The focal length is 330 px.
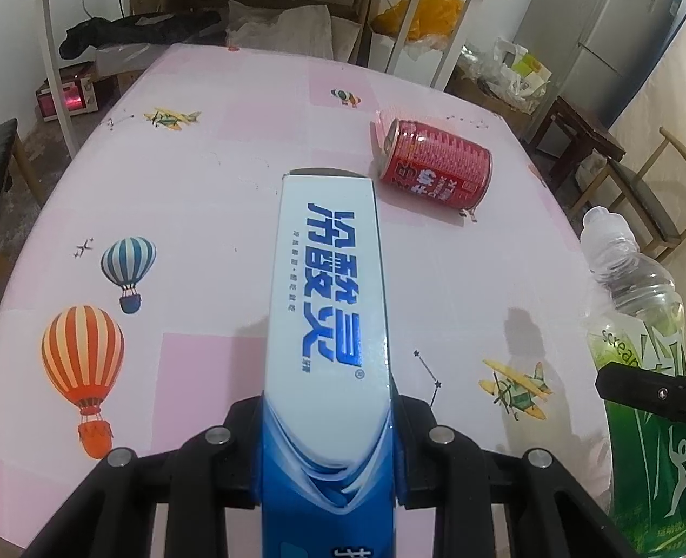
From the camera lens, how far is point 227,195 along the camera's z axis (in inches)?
9.88

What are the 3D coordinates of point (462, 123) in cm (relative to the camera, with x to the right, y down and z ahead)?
(18.2, -23.7, 44.4)

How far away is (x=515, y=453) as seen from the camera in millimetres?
180

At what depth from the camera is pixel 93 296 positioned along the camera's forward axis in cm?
17.3

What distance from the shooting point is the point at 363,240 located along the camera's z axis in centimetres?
10.9

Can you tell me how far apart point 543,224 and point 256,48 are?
41.27 inches

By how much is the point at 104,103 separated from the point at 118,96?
0.08 metres

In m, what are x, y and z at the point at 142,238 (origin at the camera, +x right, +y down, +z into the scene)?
(-0.145, -0.030, 0.209)

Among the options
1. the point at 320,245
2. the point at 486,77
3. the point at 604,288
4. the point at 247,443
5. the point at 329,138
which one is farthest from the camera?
the point at 486,77

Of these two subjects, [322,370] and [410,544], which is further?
[410,544]

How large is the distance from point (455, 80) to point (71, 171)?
66.65 inches

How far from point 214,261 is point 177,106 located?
0.804ft

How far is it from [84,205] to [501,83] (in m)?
1.64

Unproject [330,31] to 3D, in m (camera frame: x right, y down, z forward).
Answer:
(-0.040, -0.961, 1.025)

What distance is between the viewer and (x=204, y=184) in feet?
0.83

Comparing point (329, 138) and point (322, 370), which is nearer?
point (322, 370)

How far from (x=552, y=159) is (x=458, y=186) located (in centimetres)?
184.9

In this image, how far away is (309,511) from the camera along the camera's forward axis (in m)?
0.07

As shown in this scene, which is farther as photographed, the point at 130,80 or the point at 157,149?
the point at 130,80

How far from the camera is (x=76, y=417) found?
0.13 metres

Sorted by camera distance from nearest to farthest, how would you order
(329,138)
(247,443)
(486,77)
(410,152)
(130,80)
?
(247,443), (410,152), (329,138), (130,80), (486,77)

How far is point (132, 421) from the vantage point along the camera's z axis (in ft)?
0.47

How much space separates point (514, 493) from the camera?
0.06m
